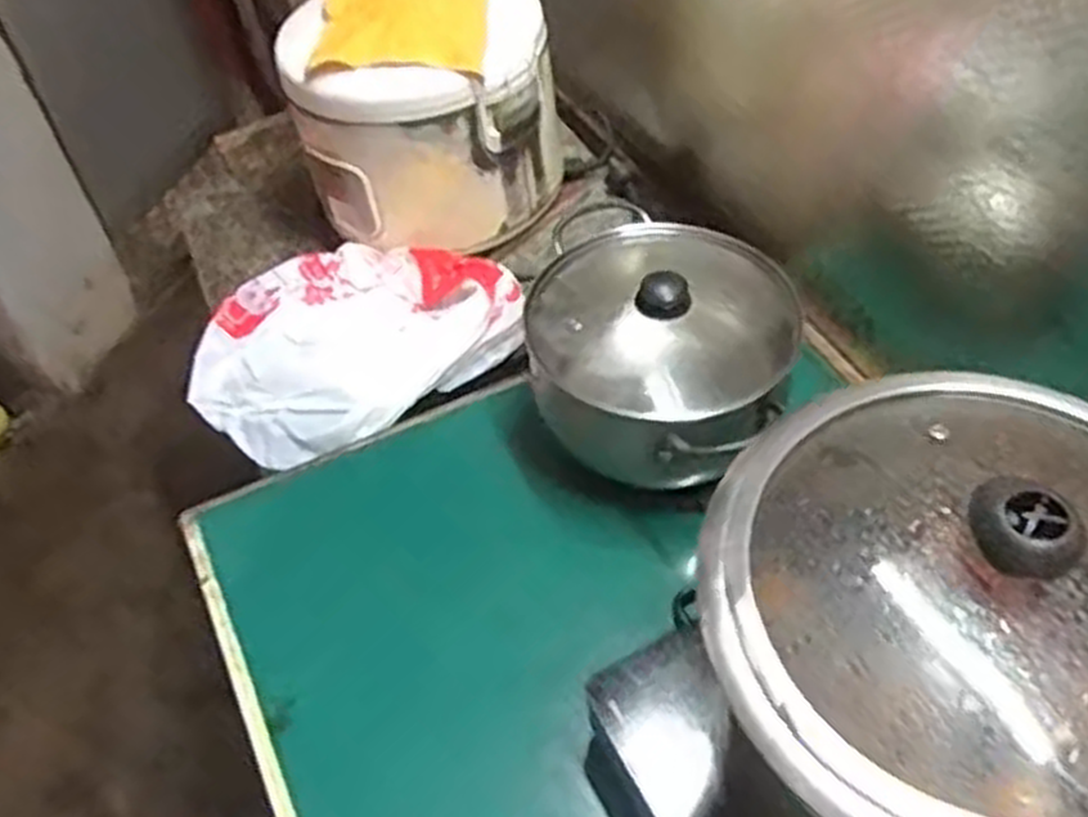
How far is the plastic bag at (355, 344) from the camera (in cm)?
97.5
